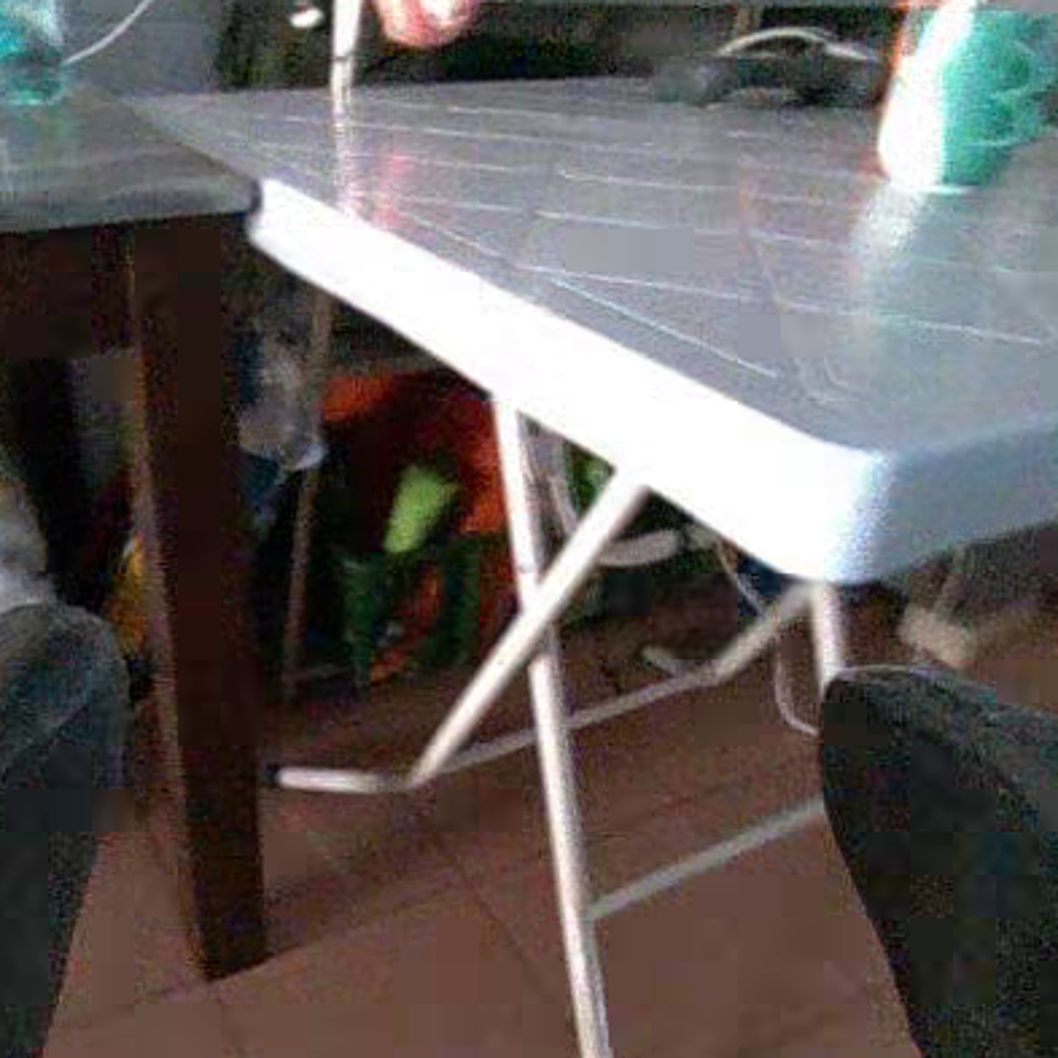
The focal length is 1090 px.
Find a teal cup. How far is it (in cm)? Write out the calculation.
Location: (965, 92)
Edges: (891, 79), (1043, 123)
Size in the image = √((1043 − 891)² + (123 − 79)²) = 158 px
True size ≈ 9.2 cm
Depth = focal length × true size ÷ size in the image = 1090 × 9.2 ÷ 158 = 63.5 cm
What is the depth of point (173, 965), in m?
1.051
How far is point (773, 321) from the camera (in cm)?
42.4
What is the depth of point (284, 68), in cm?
103.8
